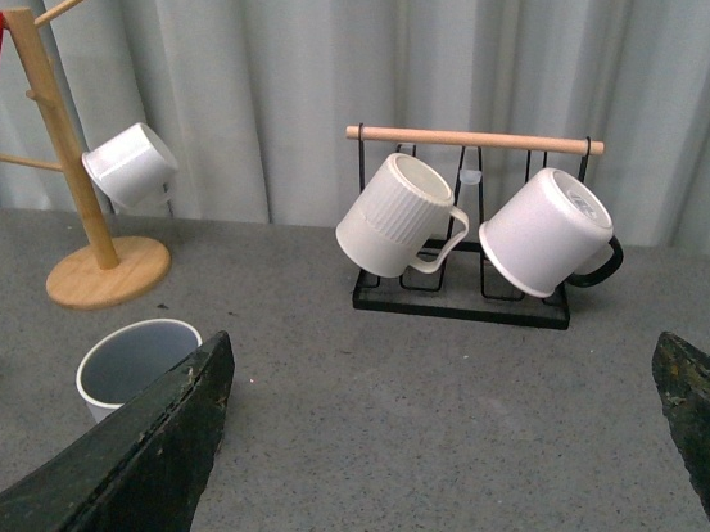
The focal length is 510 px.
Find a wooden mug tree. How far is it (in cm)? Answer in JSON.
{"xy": [112, 271], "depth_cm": 58.8}
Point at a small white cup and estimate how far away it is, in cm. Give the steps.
Location: (403, 207)
Edge pixels: (369, 272), (441, 176)
Size in pixels = sqrt((441 - 369)^2 + (272 - 176)^2) = 120 px
True size ≈ 11.7 cm
Depth = focal length * true size / size in pixels = 510 * 11.7 / 120 = 49.7 cm
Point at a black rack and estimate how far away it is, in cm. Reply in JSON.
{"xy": [469, 293], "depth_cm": 56.6}
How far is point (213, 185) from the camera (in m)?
0.682
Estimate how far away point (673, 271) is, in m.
0.610
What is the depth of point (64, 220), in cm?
70.9
